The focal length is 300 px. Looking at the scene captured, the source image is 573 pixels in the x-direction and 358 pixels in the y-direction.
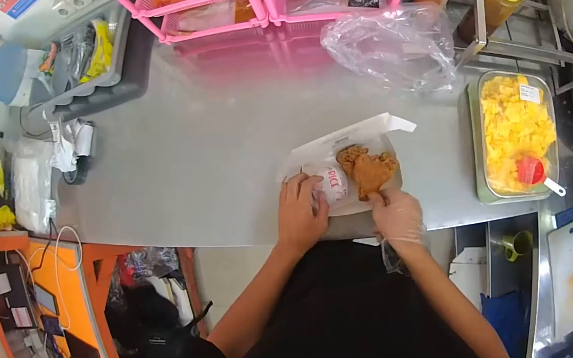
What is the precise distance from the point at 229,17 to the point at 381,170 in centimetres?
54.8

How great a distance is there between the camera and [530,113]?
0.495 m

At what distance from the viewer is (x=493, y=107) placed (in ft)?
1.700

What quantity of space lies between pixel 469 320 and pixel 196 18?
90.6cm

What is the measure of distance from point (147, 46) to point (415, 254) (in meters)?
0.944

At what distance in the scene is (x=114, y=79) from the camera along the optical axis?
0.710 m

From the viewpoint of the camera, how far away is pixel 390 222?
466mm

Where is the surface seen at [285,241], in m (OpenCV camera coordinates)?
(-0.004, 0.115, 0.552)

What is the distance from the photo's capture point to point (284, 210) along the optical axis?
0.565 meters

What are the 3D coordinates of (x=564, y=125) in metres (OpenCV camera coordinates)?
(0.739, -0.142, 0.548)

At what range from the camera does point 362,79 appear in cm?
64.0

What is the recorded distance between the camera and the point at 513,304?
2.793 feet

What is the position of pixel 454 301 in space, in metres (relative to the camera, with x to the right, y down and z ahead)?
(0.234, 0.188, 0.369)

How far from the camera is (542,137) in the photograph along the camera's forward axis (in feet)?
1.614

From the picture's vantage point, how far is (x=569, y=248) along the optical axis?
50.7 centimetres
